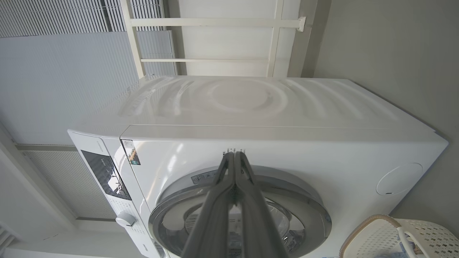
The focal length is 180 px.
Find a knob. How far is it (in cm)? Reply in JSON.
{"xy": [125, 219], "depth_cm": 46.6}
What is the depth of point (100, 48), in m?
1.07
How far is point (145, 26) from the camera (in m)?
0.88
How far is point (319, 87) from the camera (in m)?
0.51
